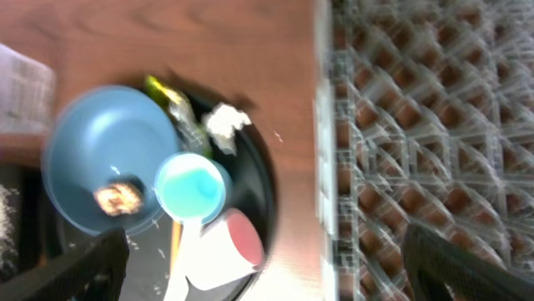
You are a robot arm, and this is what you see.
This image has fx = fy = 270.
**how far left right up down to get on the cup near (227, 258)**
The offset is 4.4 centimeters to the left and 17.3 centimeters down.

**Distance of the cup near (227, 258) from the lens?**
31.1 centimeters.

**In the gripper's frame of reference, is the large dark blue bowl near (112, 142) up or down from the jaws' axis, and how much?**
The up/down offset of the large dark blue bowl near (112, 142) from the tool axis, in the gripper's frame, is 9.2 centimeters down.

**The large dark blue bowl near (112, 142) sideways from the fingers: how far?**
23.7 centimeters to the left, more or less.

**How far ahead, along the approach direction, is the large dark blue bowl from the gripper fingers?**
The large dark blue bowl: 30.8 centimeters.

